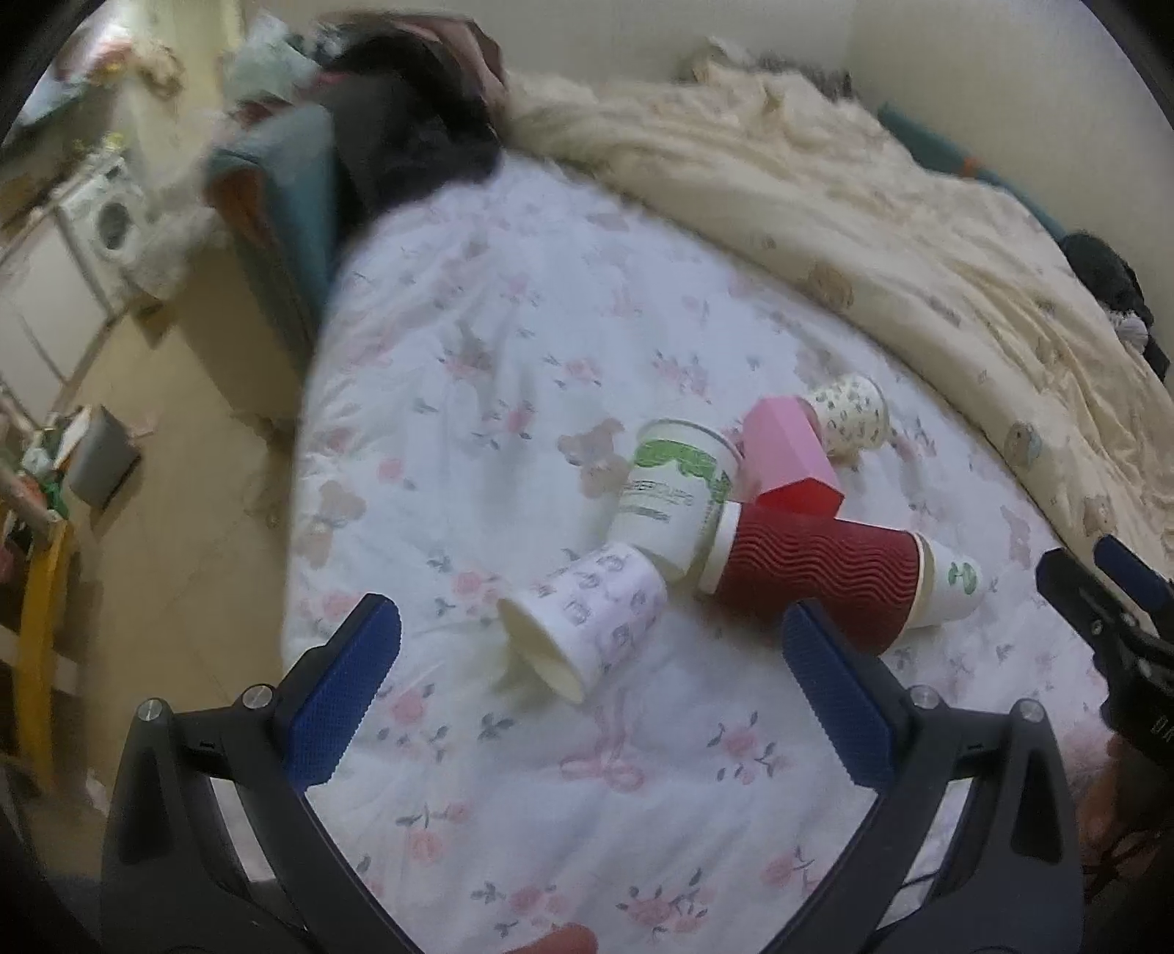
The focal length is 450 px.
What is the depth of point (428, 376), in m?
0.351
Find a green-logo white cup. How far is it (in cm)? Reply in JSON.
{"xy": [676, 492], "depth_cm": 25.0}
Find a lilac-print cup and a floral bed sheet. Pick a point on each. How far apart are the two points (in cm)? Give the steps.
Lilac-print cup: at (579, 624), depth: about 19.9 cm
Floral bed sheet: at (469, 770), depth: about 20.1 cm
Difference across the image: about 11.1 cm
Depth difference = 20.1 - 19.9 = 0.2 cm
Distance = sqrt(difference across the image^2 + depth difference^2) = sqrt(11.1^2 + 0.2^2) = 11.1 cm
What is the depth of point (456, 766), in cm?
20.2
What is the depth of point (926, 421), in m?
0.359
